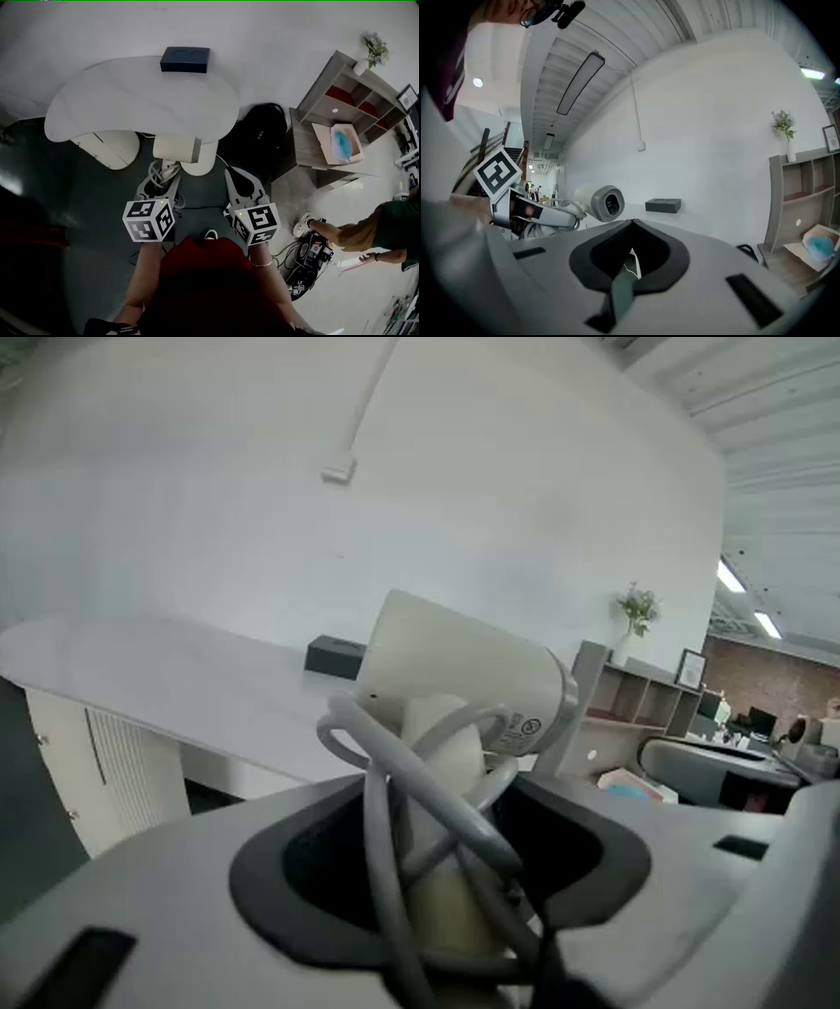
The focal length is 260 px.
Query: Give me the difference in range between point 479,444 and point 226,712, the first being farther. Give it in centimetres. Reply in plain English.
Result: Along the optical axis, point 479,444 lies beyond point 226,712 by 25.4 centimetres.
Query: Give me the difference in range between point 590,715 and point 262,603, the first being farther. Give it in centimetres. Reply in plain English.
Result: Along the optical axis, point 590,715 lies beyond point 262,603 by 18.6 centimetres.
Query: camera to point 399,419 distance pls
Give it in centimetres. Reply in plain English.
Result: Along the camera's viewing axis, point 399,419 is 59.8 centimetres out.
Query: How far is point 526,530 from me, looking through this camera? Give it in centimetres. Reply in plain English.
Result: Measured from the camera, point 526,530 is 75.2 centimetres away.
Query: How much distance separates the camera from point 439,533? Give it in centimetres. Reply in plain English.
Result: Relative to the camera, point 439,533 sits at a depth of 72.9 centimetres.
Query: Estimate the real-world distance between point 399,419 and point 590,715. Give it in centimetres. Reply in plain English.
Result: The vector from point 399,419 to point 590,715 has a length of 125.2 centimetres.
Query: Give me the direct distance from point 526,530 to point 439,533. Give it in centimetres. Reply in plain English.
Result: The vector from point 526,530 to point 439,533 has a length of 30.1 centimetres.
